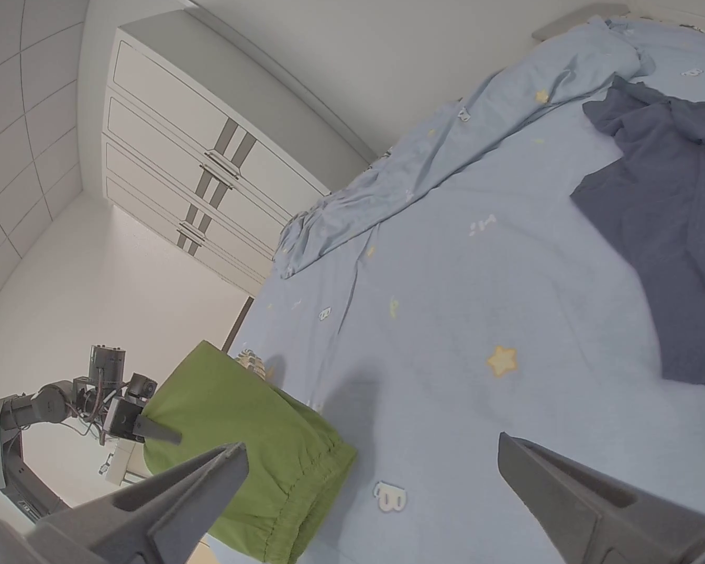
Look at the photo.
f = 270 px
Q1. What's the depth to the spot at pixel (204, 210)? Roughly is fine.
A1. Roughly 70 in

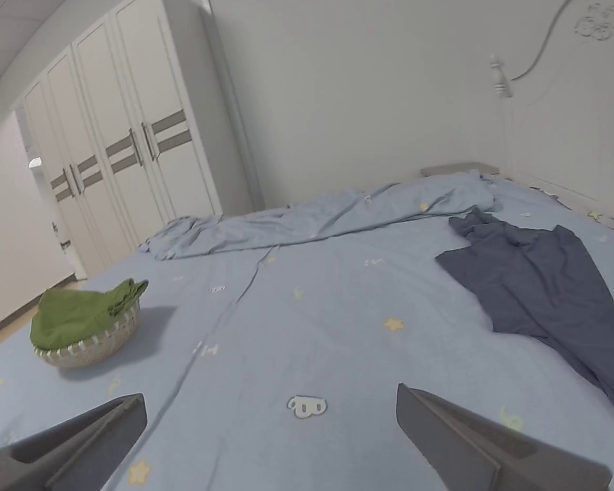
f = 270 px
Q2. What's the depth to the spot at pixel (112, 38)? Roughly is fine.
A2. Roughly 47 in

